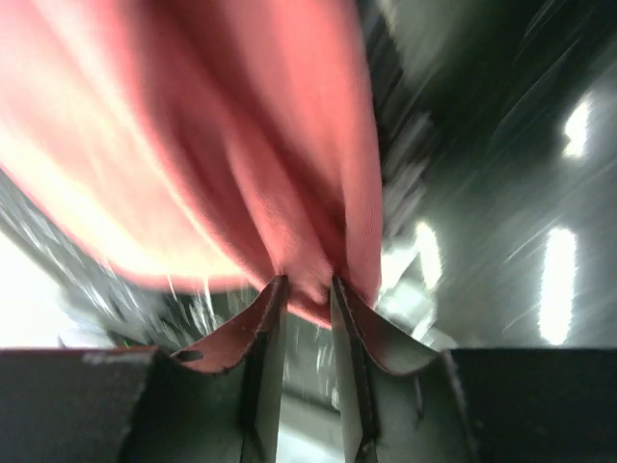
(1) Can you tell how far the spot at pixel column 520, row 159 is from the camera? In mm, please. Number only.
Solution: 111
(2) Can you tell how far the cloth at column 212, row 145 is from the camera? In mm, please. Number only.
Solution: 148
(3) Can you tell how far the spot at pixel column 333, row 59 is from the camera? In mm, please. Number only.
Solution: 108
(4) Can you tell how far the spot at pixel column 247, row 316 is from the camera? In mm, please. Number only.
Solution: 101
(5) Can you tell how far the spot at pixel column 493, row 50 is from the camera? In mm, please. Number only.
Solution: 94
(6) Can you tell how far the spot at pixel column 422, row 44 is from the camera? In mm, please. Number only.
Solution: 101
